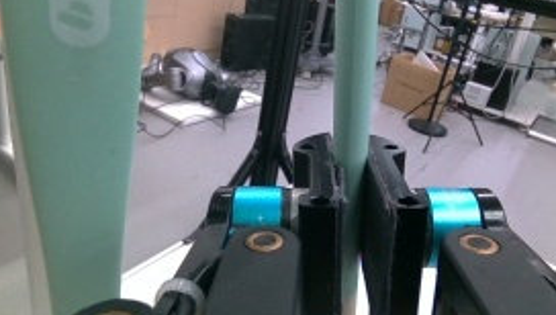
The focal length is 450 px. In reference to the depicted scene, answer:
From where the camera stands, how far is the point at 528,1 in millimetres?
1066

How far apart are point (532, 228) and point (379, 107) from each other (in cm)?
150.0

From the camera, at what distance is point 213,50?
352.3cm

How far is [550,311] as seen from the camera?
5.5cm

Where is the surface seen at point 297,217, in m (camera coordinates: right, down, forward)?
(0.004, 0.011, 0.083)

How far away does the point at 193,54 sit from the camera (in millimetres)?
2717

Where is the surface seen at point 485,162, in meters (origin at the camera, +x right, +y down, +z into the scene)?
(1.290, 0.031, 2.683)

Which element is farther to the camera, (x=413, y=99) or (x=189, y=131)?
(x=413, y=99)

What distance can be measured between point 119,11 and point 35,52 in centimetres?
1.3

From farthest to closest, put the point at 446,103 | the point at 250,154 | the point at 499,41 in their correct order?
the point at 499,41
the point at 446,103
the point at 250,154

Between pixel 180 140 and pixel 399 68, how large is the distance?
1.81 metres

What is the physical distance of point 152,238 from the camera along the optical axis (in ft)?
5.19

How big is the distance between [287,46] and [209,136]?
1.00m

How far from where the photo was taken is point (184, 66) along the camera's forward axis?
8.674 ft

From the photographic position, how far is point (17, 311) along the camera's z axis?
1.23m

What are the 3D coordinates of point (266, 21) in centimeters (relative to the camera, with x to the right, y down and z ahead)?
(-8.3, -105.5, 343.2)

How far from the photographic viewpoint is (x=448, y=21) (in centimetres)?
368.6

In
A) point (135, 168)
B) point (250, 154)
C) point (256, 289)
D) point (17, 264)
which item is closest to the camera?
point (256, 289)

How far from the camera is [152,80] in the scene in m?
2.68

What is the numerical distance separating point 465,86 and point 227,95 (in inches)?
79.80

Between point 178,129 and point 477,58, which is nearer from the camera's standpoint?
point 178,129

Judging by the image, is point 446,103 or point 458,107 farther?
point 458,107

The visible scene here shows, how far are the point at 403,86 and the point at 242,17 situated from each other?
51.74 inches
